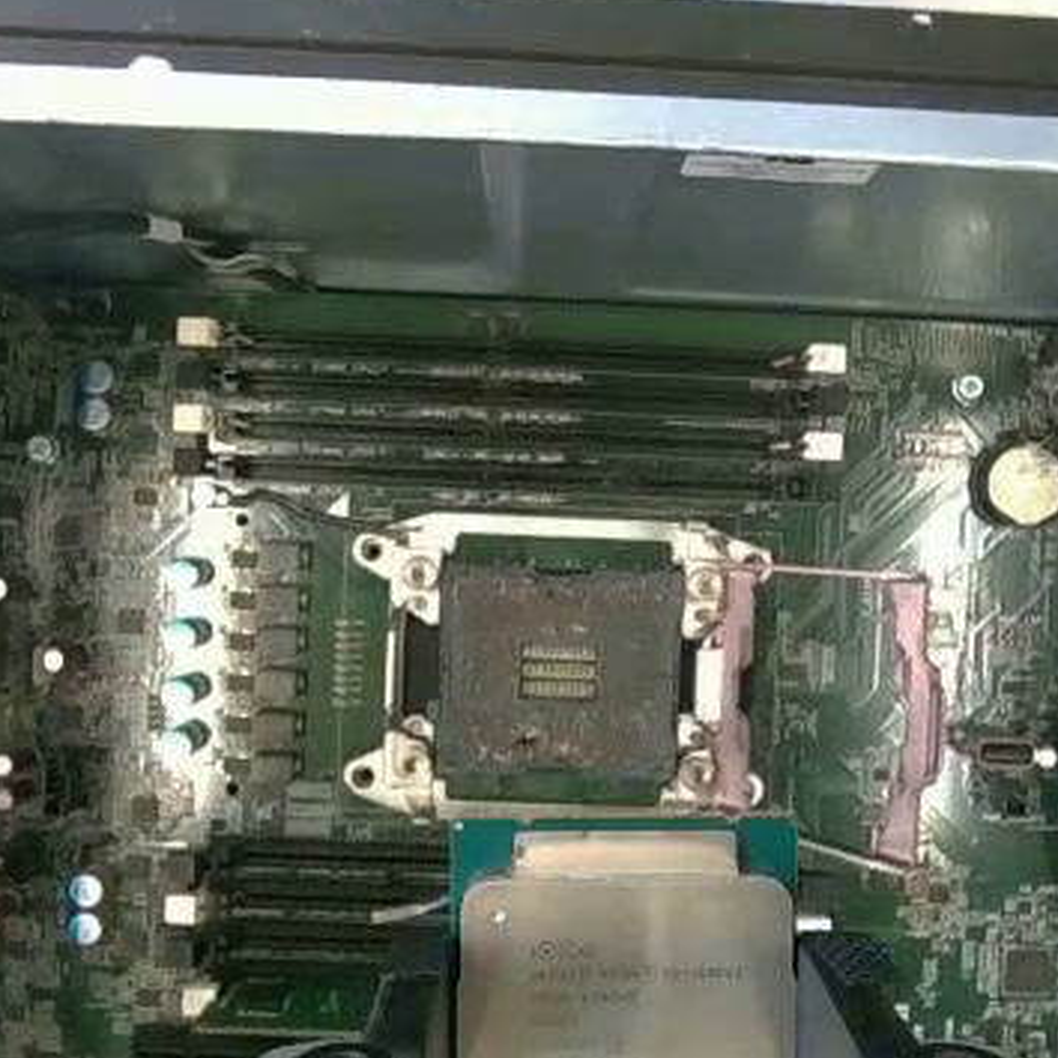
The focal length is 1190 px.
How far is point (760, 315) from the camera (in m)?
0.29
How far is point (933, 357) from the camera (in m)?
0.30
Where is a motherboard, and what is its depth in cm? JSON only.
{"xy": [243, 596], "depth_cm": 29.3}
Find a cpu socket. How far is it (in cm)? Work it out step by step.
Location: (569, 656)
Edge pixels: (386, 662), (745, 672)
Apparent size = √((745 − 386)² + (672 − 662)²) = 359 px
True size ≈ 8.8 cm
Distance = focal length × true size ÷ apparent size = 1190 × 8.8 ÷ 359 = 29.2 cm
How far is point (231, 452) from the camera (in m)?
0.29
